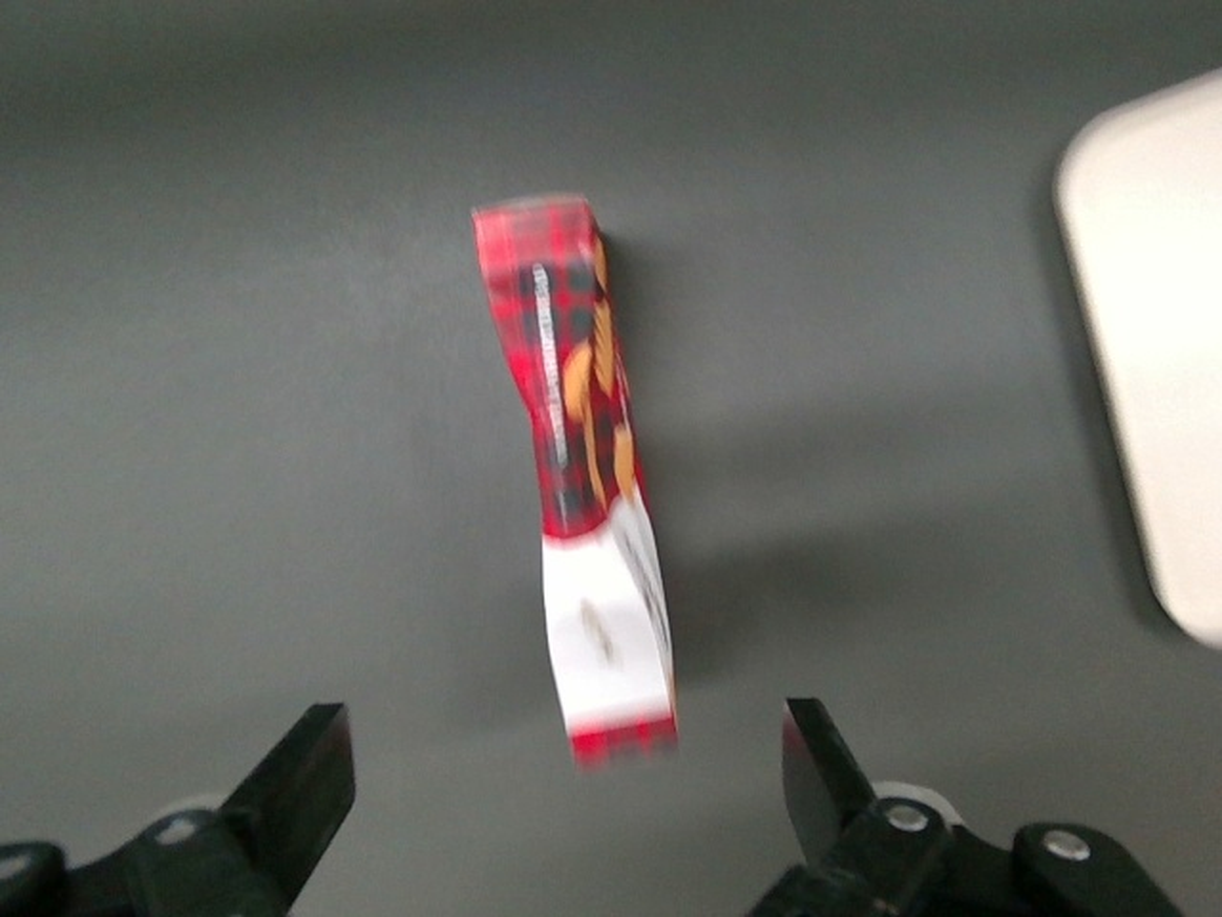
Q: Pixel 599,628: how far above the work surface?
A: roughly 10.4 cm
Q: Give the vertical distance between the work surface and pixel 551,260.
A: roughly 10.0 cm
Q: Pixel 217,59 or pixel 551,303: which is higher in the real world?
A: pixel 551,303
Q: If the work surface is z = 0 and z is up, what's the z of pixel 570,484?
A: roughly 10.8 cm
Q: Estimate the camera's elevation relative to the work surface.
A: roughly 37.1 cm
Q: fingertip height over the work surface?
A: roughly 21.7 cm
